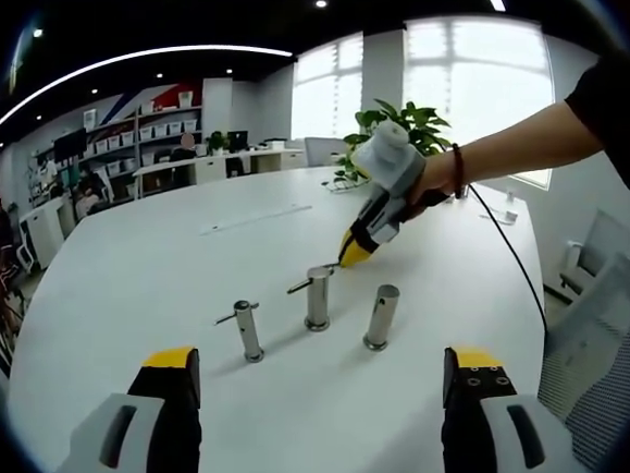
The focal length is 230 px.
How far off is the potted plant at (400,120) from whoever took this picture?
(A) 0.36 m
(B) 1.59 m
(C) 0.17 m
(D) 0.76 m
D
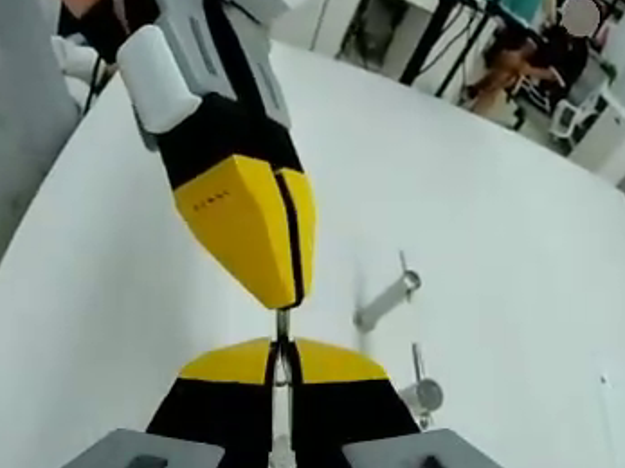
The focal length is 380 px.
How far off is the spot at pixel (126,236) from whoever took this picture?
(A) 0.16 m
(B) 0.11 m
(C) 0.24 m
C
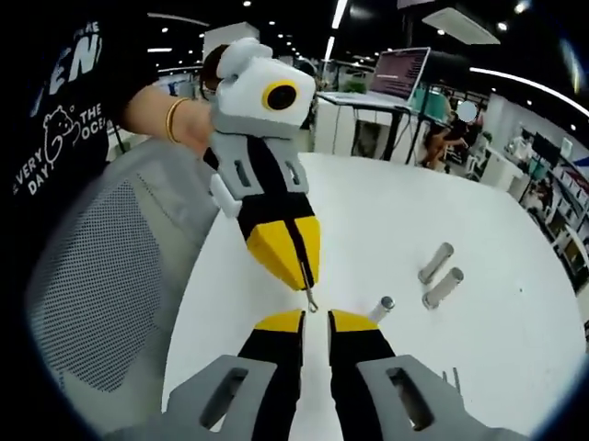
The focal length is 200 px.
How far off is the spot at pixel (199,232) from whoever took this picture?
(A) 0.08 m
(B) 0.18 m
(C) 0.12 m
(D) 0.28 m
D
